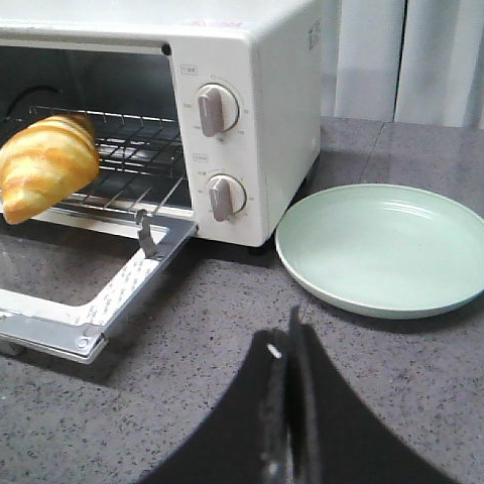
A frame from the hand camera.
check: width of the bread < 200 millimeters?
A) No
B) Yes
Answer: B)
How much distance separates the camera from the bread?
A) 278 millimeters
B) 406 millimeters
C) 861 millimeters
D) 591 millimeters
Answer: B)
